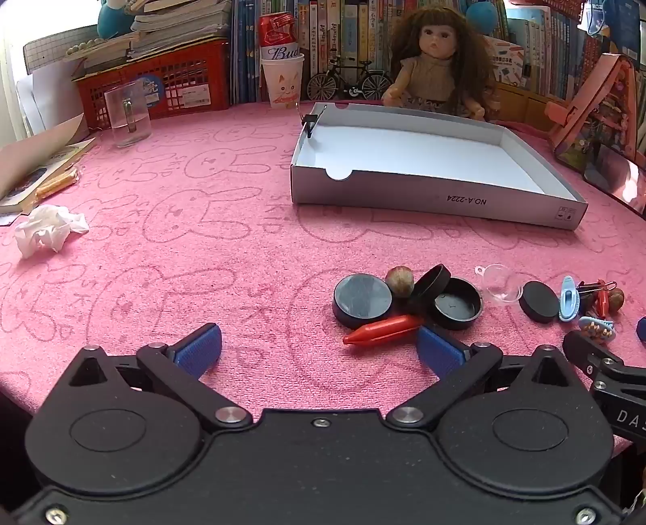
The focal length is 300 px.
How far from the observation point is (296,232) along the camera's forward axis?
226 mm

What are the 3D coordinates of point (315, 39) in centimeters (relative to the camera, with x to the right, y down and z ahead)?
(-1.1, -42.0, 48.0)

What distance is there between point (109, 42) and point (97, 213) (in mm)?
450

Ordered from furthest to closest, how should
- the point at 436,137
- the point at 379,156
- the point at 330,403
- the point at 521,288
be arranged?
the point at 436,137 → the point at 379,156 → the point at 521,288 → the point at 330,403

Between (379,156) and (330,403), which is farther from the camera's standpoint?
(379,156)

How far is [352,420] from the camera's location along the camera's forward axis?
6.1cm

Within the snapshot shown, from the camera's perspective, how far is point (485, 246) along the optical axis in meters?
0.216

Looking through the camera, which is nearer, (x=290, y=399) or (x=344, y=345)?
(x=290, y=399)

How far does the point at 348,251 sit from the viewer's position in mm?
210

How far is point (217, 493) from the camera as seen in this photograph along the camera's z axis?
0.037 metres

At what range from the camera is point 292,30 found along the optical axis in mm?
401

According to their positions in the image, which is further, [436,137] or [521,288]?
[436,137]

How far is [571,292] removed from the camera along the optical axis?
0.161 meters

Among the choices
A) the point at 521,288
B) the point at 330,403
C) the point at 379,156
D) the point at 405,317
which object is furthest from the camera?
the point at 379,156

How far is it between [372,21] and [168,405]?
0.651 meters

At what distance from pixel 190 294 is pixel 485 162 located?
371mm

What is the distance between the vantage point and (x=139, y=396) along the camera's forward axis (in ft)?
0.197

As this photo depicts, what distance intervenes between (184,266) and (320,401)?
13.1 centimetres

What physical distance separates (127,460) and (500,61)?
0.725m

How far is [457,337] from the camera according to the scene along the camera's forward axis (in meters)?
0.156

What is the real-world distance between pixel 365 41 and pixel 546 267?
0.533 metres

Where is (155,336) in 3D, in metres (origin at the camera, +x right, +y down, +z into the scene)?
(-0.098, 0.048, 0.154)

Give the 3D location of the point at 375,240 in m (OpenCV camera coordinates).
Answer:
(0.040, -0.010, 0.220)
